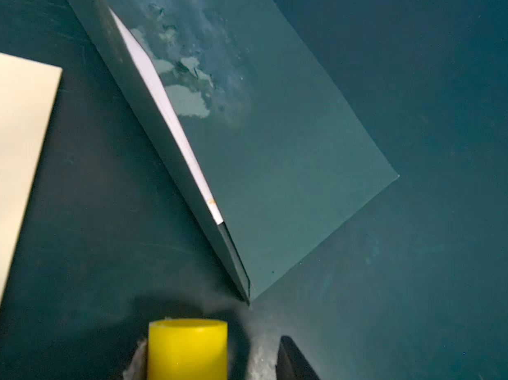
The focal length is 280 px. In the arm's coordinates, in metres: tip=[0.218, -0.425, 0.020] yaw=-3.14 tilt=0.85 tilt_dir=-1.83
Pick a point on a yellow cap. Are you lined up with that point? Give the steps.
Yellow cap: pixel (187, 361)
Spot straight below the gripper: (214, 337)
Error right in the picture ≈ -0.011 m
Error up in the picture ≈ -0.004 m
Picture right, in the arm's axes = (cos(yaw), sin(yaw)) = (cos(-3.14), sin(-3.14)) = (-1.000, -0.002)
Picture up, in the arm's axes = (-sin(yaw), cos(yaw)) = (0.002, -1.000)
Move = error right × picture right + error up × picture up = -0.011 × (-1.000, -0.002) + (-0.004) × (0.002, -1.000) = (0.011, 0.004) m
New position = tip + move = (0.218, -0.425) + (0.011, 0.004) = (0.229, -0.421) m
Distance to move = √(0.011² + 0.004²) = 0.012 m
Lined up (within 0.02 m)? 0.012 < 0.02, so yes
